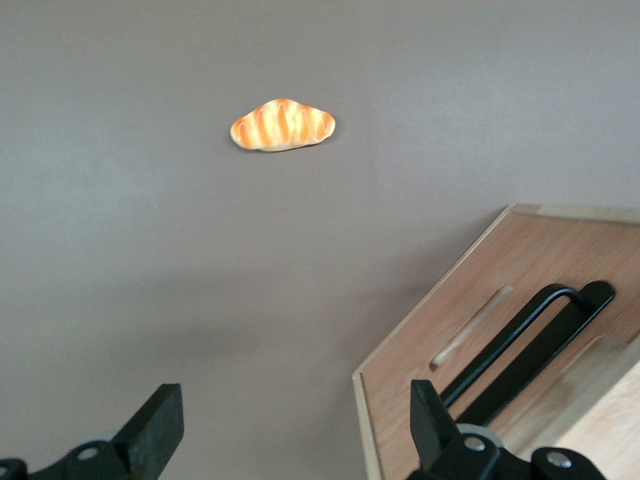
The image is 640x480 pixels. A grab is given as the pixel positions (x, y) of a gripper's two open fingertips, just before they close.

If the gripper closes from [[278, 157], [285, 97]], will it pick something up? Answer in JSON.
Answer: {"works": true}

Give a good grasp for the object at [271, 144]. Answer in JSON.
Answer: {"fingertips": [[283, 94], [284, 159]]}

